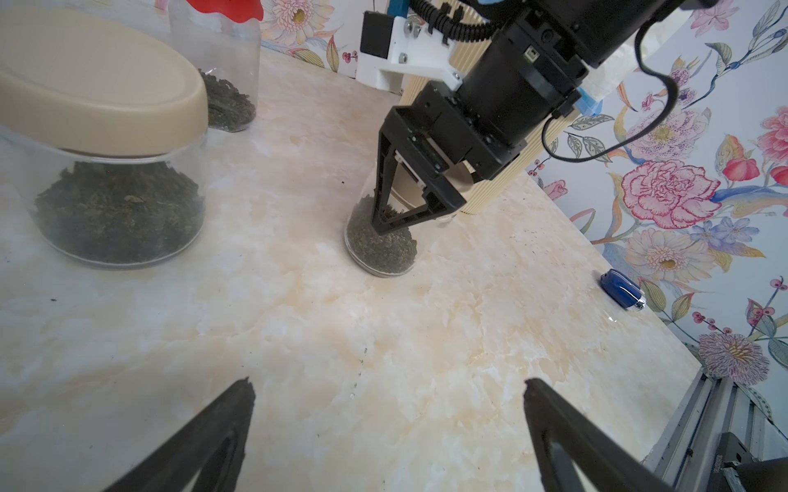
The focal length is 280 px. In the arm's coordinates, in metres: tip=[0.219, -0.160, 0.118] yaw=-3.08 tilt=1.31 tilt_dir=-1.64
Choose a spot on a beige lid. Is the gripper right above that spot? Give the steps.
Beige lid: at (102, 93)
Where the gripper would land: (308, 460)
Error right in the image ≈ -0.137 m
Error up in the image ≈ 0.091 m
Image right, in the arm's axes = (cos(yaw), sin(yaw)) = (cos(-3.08), sin(-3.08)) = (-0.998, -0.062)
Image up, in the arm's axes = (-sin(yaw), cos(yaw)) = (0.062, -0.998)
Move = error right × image right + error up × image up = -0.137 × (-0.998, -0.062) + 0.091 × (0.062, -0.998) = (0.142, -0.082) m
Target = tip + move = (0.219, -0.160) + (0.142, -0.082) = (0.361, -0.242) m
Length of the move = √(0.142² + (-0.082)²) = 0.164 m
Lined up (within 0.02 m)? 0.164 ≥ 0.02, so no
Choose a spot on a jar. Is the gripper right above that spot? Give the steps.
Jar: at (214, 33)
Where the gripper would land: (308, 460)
Error right in the image ≈ -0.160 m
Error up in the image ≈ 0.251 m
Image right, in the arm's axes = (cos(yaw), sin(yaw)) = (cos(-3.08), sin(-3.08)) = (-0.998, -0.062)
Image up, in the arm's axes = (-sin(yaw), cos(yaw)) = (0.062, -0.998)
Move = error right × image right + error up × image up = -0.160 × (-0.998, -0.062) + 0.251 × (0.062, -0.998) = (0.175, -0.241) m
Target = tip + move = (0.219, -0.160) + (0.175, -0.241) = (0.394, -0.401) m
Length of the move = √(0.175² + (-0.241)²) = 0.298 m
Lined up (within 0.02 m)? 0.298 ≥ 0.02, so no
